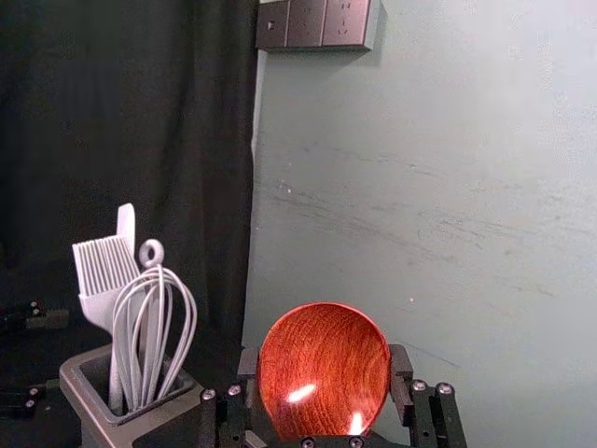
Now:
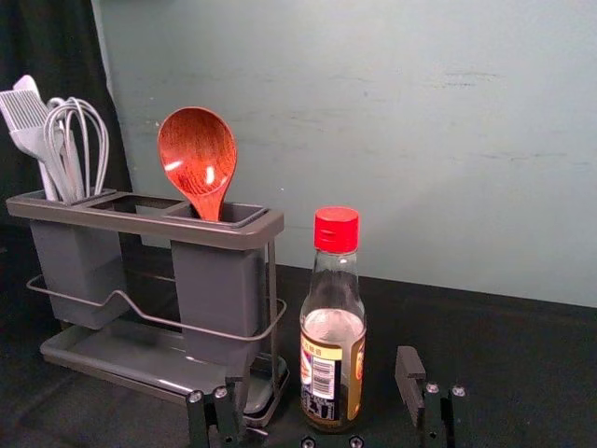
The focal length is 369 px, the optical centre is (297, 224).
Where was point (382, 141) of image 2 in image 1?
[569, 284]
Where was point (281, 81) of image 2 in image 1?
[440, 177]
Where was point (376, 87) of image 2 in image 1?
[576, 212]
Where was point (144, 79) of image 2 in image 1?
[287, 144]
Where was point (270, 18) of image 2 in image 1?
[443, 103]
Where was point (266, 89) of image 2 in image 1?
[419, 182]
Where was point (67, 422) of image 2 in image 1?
out of view
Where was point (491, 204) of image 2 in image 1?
out of view
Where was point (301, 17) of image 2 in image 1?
[485, 108]
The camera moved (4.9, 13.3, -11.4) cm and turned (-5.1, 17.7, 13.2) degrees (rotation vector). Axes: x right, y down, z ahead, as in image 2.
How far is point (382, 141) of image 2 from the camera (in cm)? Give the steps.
Match in image 1: (569, 284)
Lens distortion: small
With the camera's turn undone = (569, 284) rotated by (5.1, -17.7, -13.2) degrees = (424, 202)
Disparity in y = 202 - 141 = 61 px
Pixels from centre = 202 - 224 = -22 px
Depth = (focal length * move down - pixels from centre * move ahead) / disparity = (369 * 13.3 - (-22) * (-11.4)) / 61 = (4907.7 - 250.8) / 61 = 4656.9 / 61 = 76.3 cm
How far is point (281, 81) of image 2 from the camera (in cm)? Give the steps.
Match in image 1: (440, 177)
Lens distortion: small
With the camera's turn undone = (440, 177) rotated by (5.1, -17.7, -13.2) degrees = (304, 130)
Disparity in y = 130 - 81 = 49 px
Pixels from centre = 130 - 224 = -94 px
Depth = (focal length * move down - pixels from centre * move ahead) / disparity = (369 * 13.3 - (-94) * (-11.4)) / 49 = (4907.7 - 1071.6) / 49 = 3836.1 / 49 = 78.3 cm
